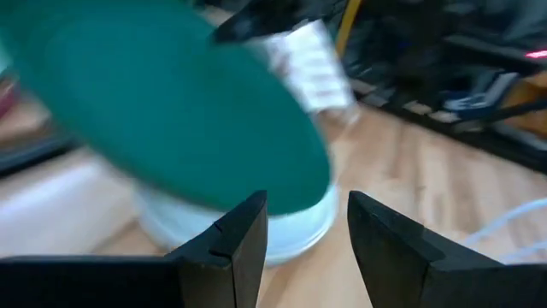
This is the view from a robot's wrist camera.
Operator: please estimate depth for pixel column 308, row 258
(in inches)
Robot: Its depth is about 11.9 in.
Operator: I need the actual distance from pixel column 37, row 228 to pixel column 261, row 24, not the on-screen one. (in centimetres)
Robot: About 30.4 cm.
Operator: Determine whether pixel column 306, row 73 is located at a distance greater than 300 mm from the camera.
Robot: yes
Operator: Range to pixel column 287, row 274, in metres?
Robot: Roughly 0.280 m.
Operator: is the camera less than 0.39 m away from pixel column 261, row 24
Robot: yes
